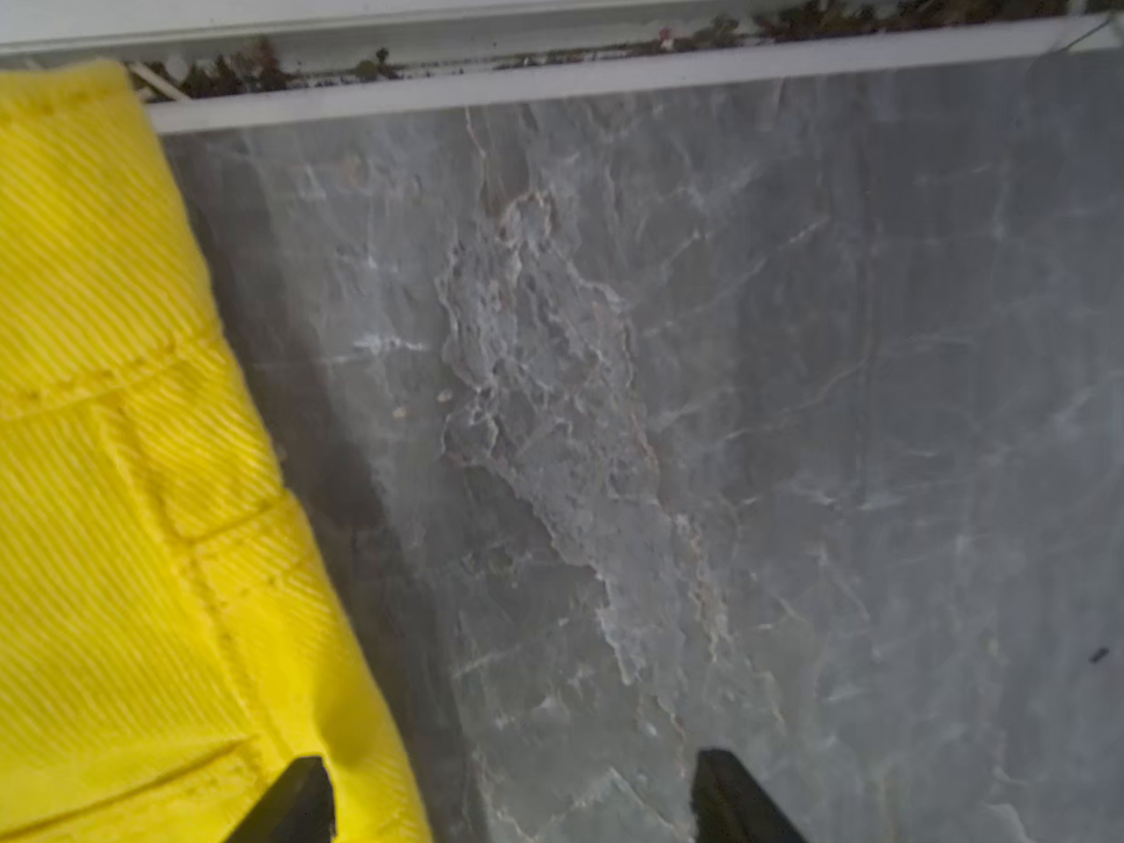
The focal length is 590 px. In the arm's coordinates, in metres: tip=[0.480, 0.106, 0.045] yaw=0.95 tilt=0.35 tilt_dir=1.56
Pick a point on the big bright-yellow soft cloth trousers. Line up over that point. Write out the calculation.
Big bright-yellow soft cloth trousers: at (0, 643)
Spot straight below the gripper: (455, 679)
Offset right in the picture ≈ -0.069 m
Offset up in the picture ≈ 0.027 m
Picture right, in the arm's axes = (cos(yaw), sin(yaw)) = (cos(0.95), sin(0.95)) = (0.582, 0.813)
Picture up, in the arm's axes = (-sin(yaw), cos(yaw)) = (-0.813, 0.582)
Move = offset right × picture right + offset up × picture up = -0.069 × (0.582, 0.813) + 0.027 × (-0.813, 0.582) = (-0.062, -0.040) m
New position = tip + move = (0.480, 0.106) + (-0.062, -0.040) = (0.418, 0.066) m
Length of the move = √((-0.062)² + (-0.040)²) = 0.074 m
Lined up before moving (within 0.02 m)? 0.074 ≥ 0.02, so no
